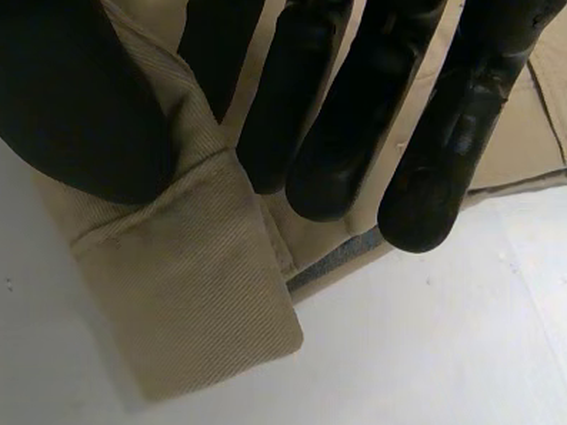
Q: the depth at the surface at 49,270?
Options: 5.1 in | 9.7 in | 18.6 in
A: 5.1 in
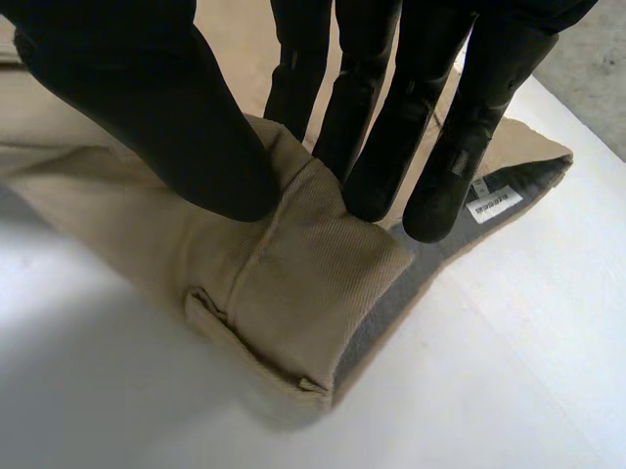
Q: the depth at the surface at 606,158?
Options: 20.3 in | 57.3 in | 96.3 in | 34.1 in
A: 20.3 in
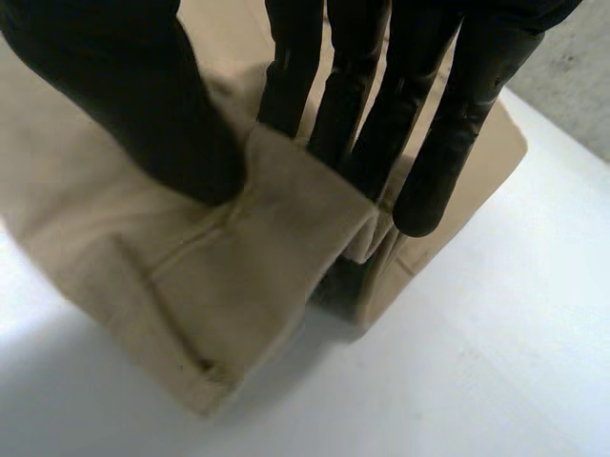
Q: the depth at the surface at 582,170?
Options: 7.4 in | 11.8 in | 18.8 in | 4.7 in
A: 18.8 in
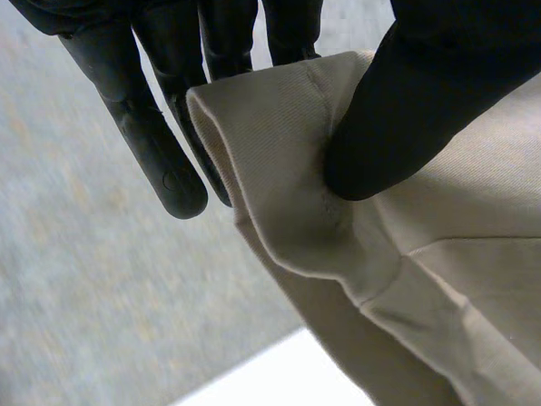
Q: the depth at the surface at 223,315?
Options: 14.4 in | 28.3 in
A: 28.3 in
